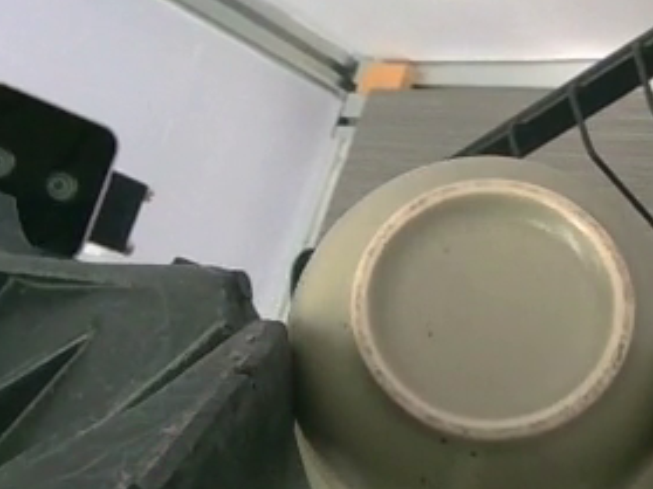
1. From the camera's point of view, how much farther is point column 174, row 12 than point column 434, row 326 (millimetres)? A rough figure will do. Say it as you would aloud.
Six hundred fifty-six millimetres
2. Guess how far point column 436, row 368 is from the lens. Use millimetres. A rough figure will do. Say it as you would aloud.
One hundred twenty-five millimetres
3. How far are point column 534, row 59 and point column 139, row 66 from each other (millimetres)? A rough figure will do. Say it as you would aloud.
Two hundred ninety millimetres
